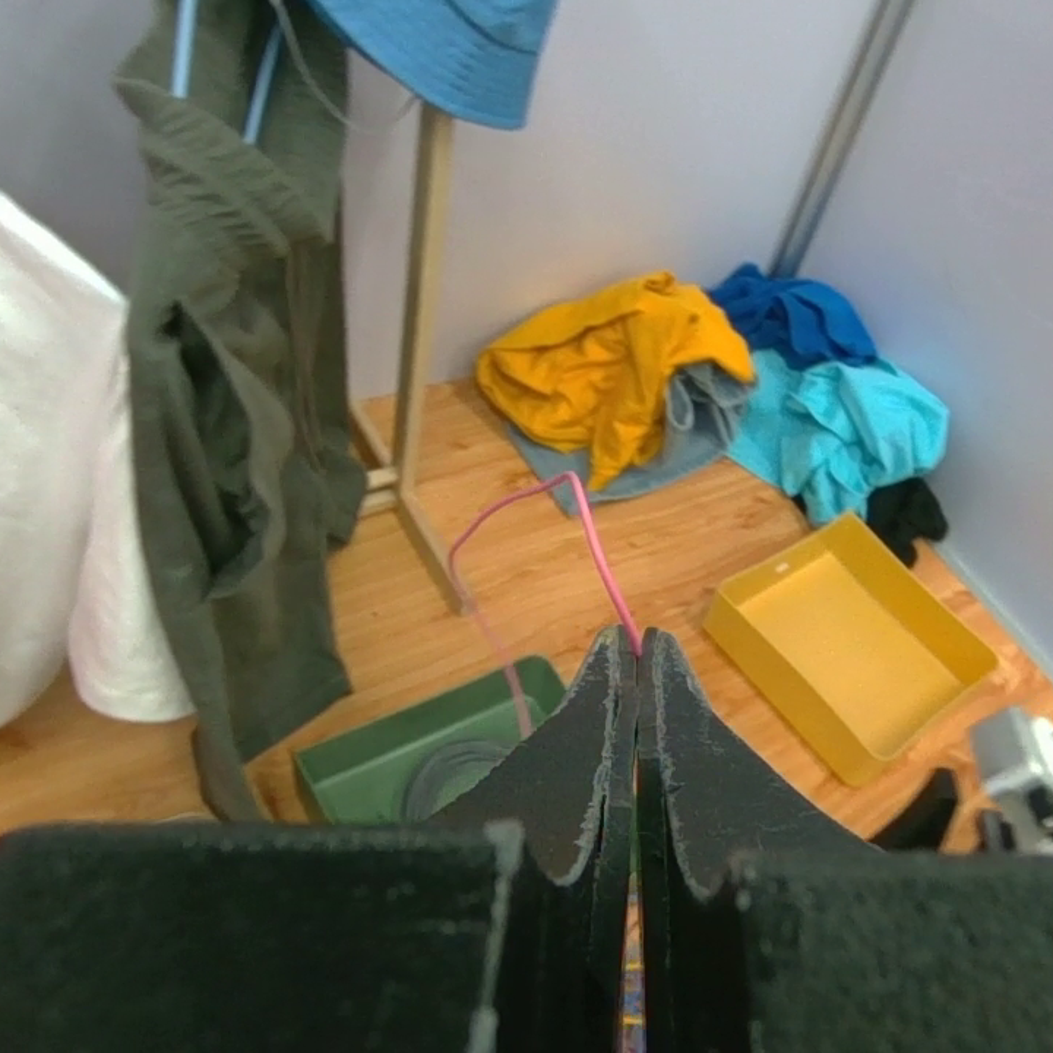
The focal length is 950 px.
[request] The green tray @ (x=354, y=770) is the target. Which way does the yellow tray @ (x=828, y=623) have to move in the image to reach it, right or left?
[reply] left
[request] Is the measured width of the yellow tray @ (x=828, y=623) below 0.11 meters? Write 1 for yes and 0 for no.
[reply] 0
